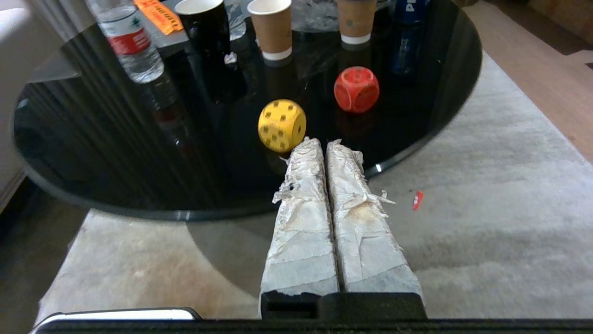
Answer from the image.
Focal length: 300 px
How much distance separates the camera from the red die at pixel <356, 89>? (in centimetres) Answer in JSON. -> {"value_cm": 41.9}
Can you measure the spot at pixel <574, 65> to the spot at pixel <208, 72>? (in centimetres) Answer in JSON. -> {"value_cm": 141.9}
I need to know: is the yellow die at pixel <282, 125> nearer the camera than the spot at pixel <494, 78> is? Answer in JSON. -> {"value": true}
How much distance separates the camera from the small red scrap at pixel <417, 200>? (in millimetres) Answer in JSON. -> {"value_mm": 838}
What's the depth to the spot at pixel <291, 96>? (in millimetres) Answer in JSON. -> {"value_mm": 498}
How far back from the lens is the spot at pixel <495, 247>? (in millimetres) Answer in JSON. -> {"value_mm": 727}
